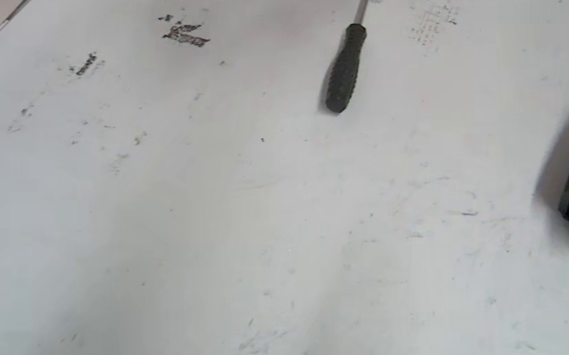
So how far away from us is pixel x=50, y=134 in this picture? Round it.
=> 37 centimetres.
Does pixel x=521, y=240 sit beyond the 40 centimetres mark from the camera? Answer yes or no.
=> No.
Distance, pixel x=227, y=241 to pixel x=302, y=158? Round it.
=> 7 centimetres.
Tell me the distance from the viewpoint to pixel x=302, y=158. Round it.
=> 30 centimetres.
